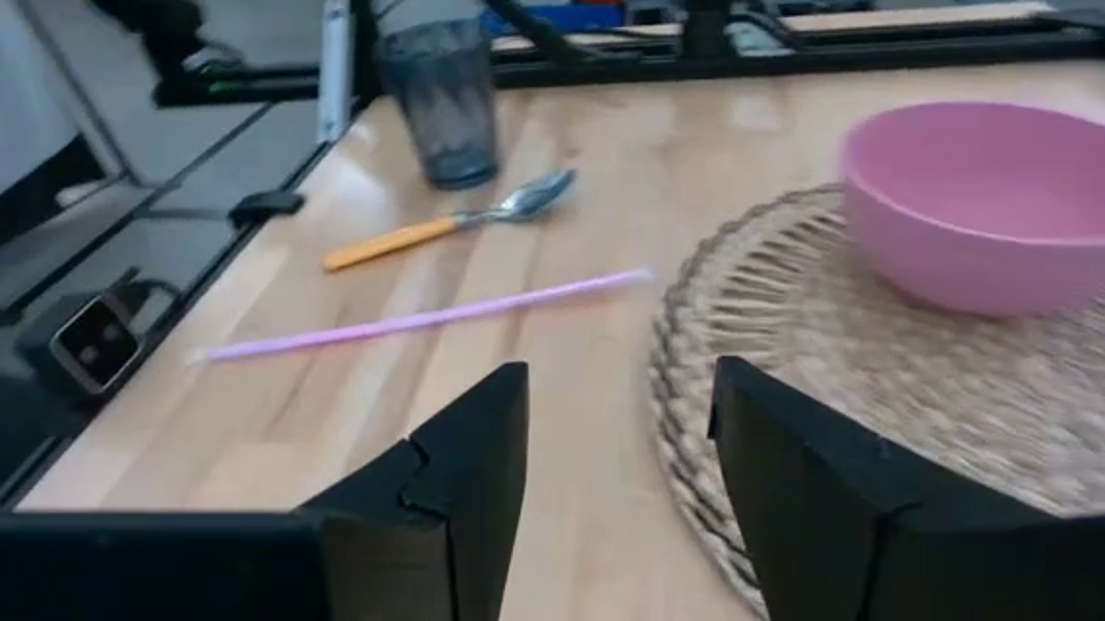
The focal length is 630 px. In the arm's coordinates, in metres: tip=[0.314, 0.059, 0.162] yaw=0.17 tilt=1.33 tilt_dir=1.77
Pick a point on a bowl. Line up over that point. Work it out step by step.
Bowl: pixel (1007, 206)
Going straight down, the gripper lands: below the picture
Offset right in the picture ≈ 0.246 m
Offset up in the picture ≈ 0.249 m
Picture right, in the arm's axes = (cos(yaw), sin(yaw)) = (cos(0.17), sin(0.17)) = (0.986, 0.169)
Picture up, in the arm's axes = (-sin(yaw), cos(yaw)) = (-0.169, 0.986)
Move = offset right · picture right + offset up · picture up = 0.246 · (0.986, 0.169) + 0.249 · (-0.169, 0.986) = (0.200, 0.287) m
New position = tip + move = (0.314, 0.059) + (0.200, 0.287) = (0.514, 0.346) m
Length of the move = √(0.200² + 0.287²) = 0.350 m
Already lined up (within 0.02 m)? 0.350 ≥ 0.02, so no
